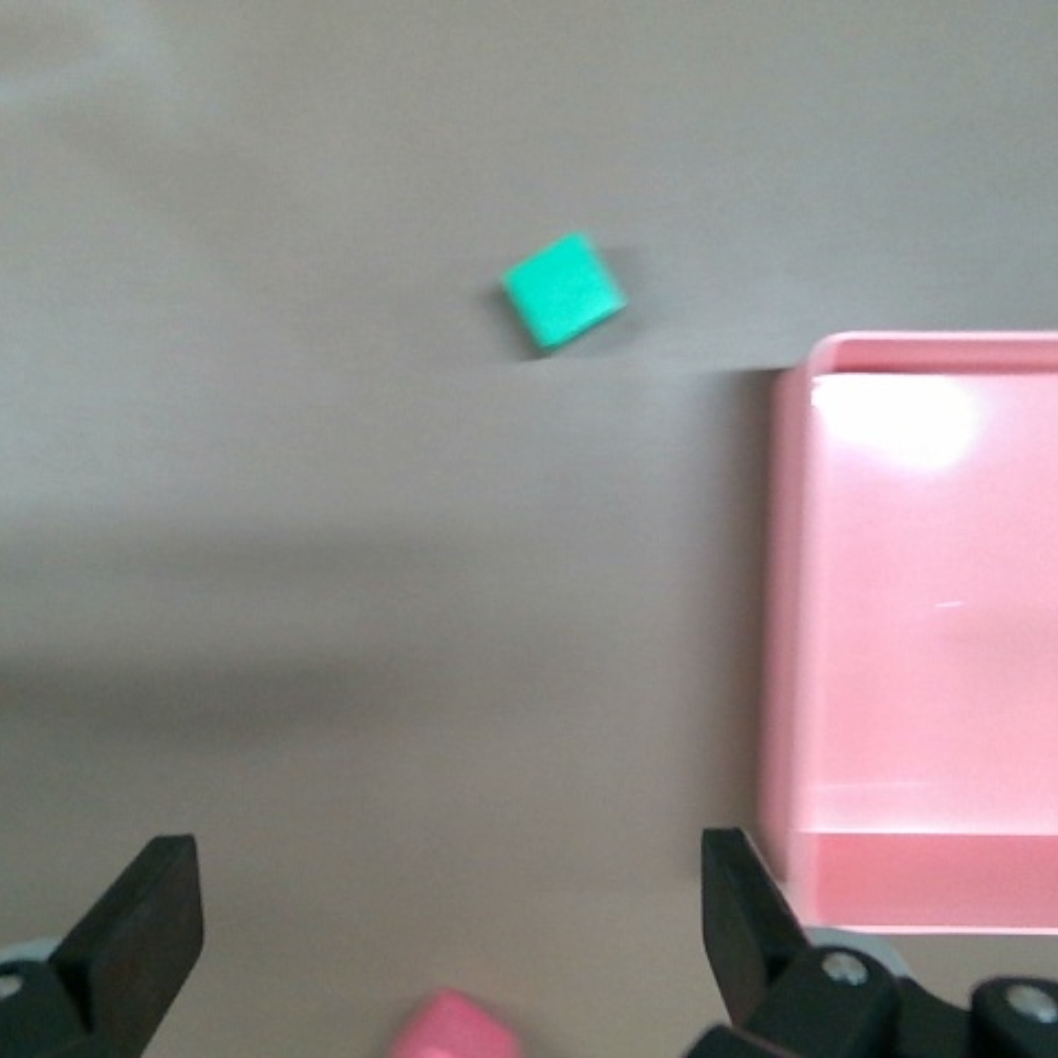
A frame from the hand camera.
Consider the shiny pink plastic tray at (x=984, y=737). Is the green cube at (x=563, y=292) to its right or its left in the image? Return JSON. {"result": "left"}
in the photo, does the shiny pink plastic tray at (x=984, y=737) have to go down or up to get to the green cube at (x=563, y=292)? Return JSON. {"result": "up"}
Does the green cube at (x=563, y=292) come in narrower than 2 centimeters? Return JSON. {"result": false}
